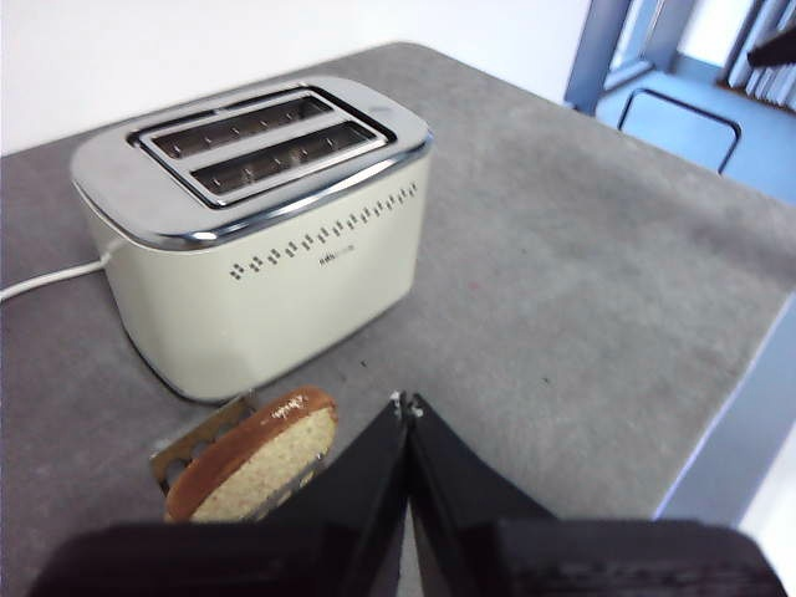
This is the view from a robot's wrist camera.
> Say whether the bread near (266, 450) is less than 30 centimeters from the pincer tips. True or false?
True
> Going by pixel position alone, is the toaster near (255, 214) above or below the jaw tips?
Above
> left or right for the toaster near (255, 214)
Left
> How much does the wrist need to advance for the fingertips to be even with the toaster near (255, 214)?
Approximately 22.9 centimeters
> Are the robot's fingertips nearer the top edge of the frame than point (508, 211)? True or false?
False
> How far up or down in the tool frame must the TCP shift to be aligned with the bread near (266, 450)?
9.9 centimeters down
